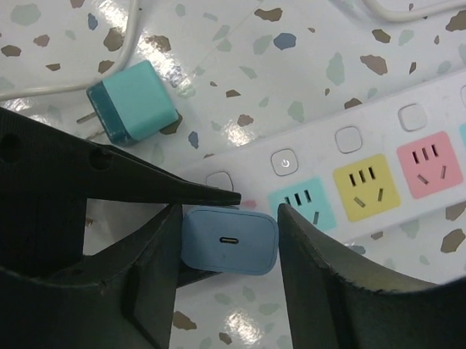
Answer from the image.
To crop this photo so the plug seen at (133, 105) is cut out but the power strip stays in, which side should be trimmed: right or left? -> left
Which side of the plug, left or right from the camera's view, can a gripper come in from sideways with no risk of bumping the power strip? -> left
